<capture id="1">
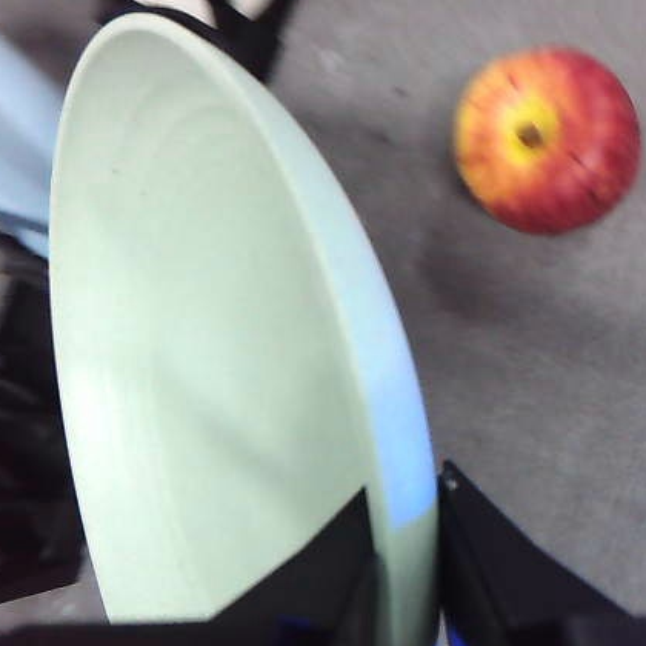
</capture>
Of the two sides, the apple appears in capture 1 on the right.
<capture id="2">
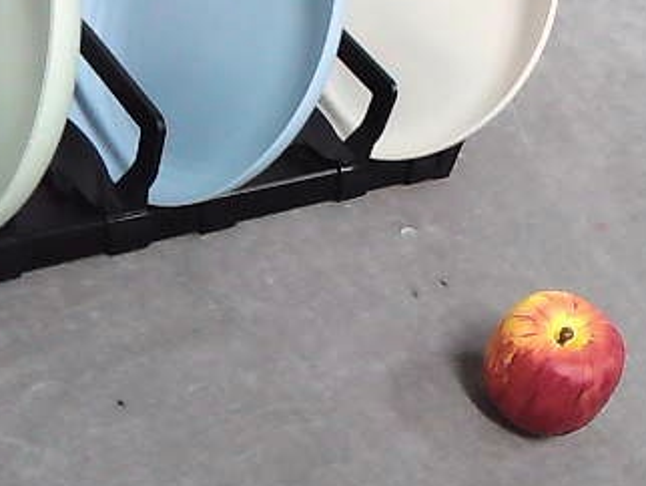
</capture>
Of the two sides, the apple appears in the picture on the right.
